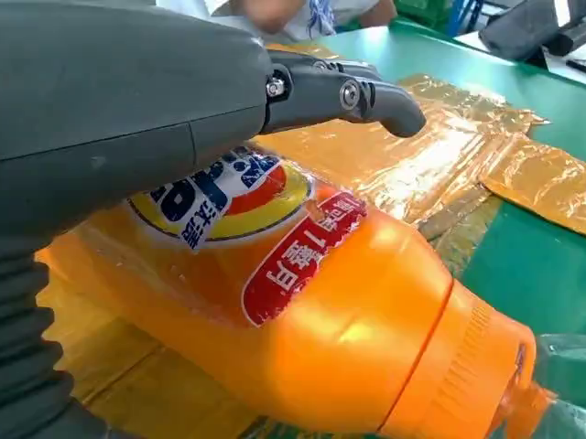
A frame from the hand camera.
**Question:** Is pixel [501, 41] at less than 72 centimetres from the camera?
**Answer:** Yes

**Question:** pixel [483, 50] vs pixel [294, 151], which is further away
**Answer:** Pixel [483, 50]

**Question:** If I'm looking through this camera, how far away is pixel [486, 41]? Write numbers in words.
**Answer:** Fifty-seven centimetres

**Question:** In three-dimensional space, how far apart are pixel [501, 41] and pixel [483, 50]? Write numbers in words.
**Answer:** Three centimetres

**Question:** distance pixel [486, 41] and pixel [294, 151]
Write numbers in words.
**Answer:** Forty-seven centimetres

